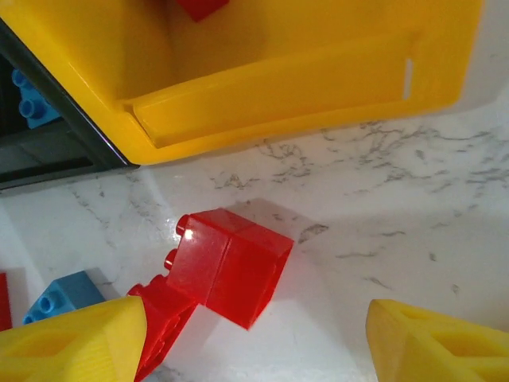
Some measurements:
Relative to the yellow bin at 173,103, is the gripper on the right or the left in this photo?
right
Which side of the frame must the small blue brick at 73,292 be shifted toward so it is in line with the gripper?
right
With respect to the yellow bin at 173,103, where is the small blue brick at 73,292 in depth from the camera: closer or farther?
farther
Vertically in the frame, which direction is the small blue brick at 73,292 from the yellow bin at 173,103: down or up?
down
